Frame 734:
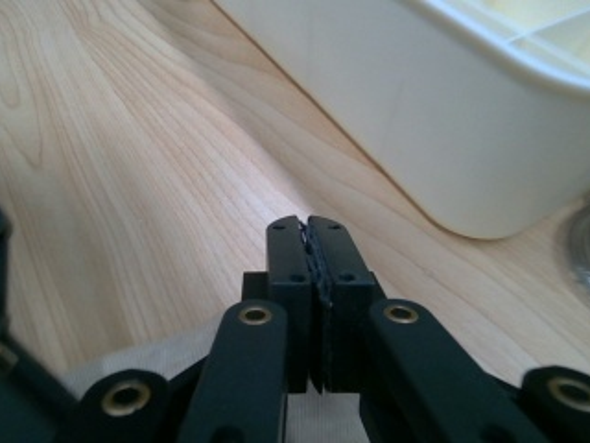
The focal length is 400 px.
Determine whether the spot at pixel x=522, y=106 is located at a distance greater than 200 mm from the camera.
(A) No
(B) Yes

A

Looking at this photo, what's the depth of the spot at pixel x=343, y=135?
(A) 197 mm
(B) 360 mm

A

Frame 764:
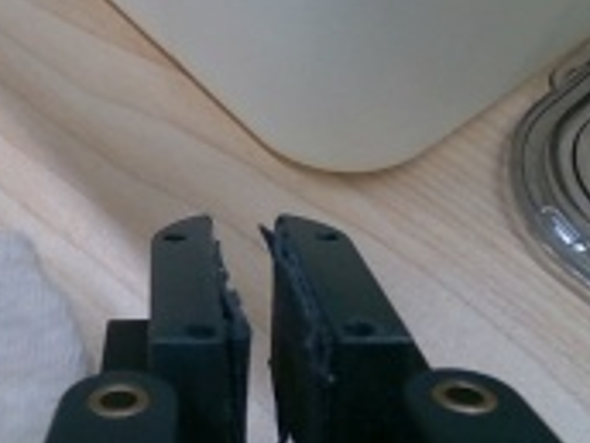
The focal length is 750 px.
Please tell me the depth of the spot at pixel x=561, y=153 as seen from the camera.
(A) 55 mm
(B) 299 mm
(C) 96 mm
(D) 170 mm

D

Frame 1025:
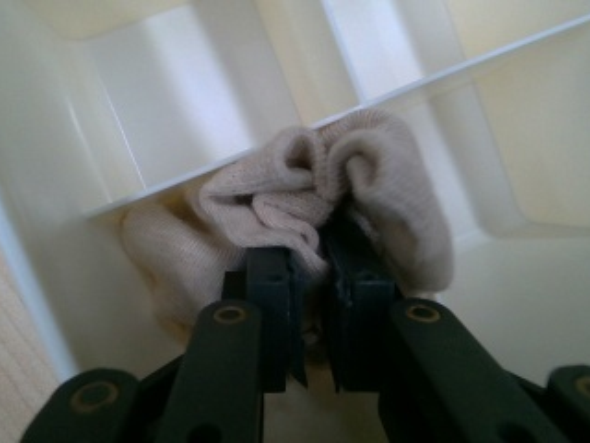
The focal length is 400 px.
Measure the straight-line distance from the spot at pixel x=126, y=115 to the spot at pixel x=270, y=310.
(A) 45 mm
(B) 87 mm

B

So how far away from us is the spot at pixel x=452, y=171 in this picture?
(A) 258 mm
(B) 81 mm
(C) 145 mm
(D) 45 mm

C

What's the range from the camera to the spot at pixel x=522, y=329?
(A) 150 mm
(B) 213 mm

A

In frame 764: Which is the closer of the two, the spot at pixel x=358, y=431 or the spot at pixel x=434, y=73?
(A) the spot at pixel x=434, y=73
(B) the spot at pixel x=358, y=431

B

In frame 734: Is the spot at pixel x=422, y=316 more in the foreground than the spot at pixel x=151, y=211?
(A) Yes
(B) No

A

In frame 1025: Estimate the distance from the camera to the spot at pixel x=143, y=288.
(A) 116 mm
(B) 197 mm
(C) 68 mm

A

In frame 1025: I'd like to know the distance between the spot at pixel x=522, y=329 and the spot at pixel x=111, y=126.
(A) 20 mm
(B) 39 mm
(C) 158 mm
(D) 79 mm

C

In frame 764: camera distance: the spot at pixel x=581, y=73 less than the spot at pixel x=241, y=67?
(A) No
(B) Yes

A

